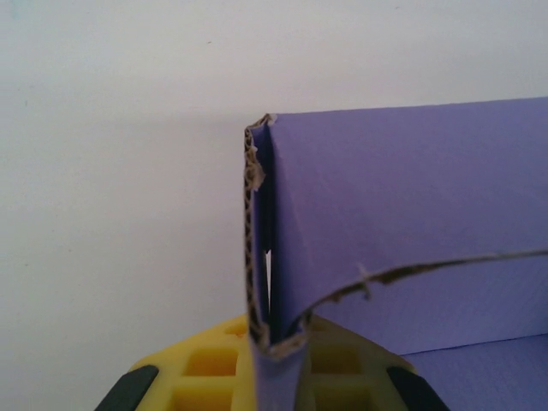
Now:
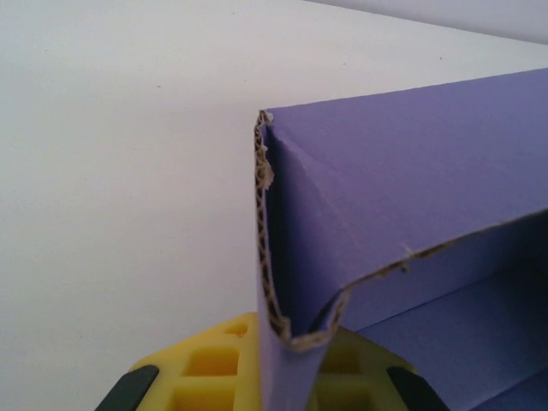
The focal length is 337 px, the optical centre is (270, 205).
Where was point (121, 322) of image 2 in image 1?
[207, 286]
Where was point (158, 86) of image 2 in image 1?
[204, 42]
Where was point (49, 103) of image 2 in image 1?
[93, 67]
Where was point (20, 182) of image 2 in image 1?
[78, 149]
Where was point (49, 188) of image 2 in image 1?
[108, 153]
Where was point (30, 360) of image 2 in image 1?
[120, 330]
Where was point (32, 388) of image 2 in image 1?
[128, 359]
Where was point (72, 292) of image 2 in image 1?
[151, 258]
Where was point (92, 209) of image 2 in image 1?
[157, 171]
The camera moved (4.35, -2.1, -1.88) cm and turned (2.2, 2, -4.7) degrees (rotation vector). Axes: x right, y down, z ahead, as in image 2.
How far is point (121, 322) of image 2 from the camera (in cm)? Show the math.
Match in image 1: (207, 286)
Lens distortion: small
Without the rotation = (207, 286) rotated by (-2.2, -2, 4.7) degrees = (187, 294)
Parallax in x = 187 − 121 = 66 px
Pixels from centre = 187 − 270 = -83 px
Depth = (focal length × move right − pixels from centre × move ahead) / parallax = (337 × 4.35 − (-83) × (-1.88)) / 66 = (1465.95 − 156.04) / 66 = 1309.91 / 66 = 19.8 cm
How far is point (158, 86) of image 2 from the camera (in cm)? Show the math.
Match in image 1: (204, 42)
Lens distortion: small
Without the rotation = (204, 42) rotated by (-2.2, -2, 4.7) degrees = (206, 51)
Parallax in x = 206 − 158 = 48 px
Pixels from centre = 206 − 270 = -64 px
Depth = (focal length × move right − pixels from centre × move ahead) / parallax = (337 × 4.35 − (-64) × (-1.88)) / 48 = (1465.95 − 120.32) / 48 = 1345.63 / 48 = 28.0 cm
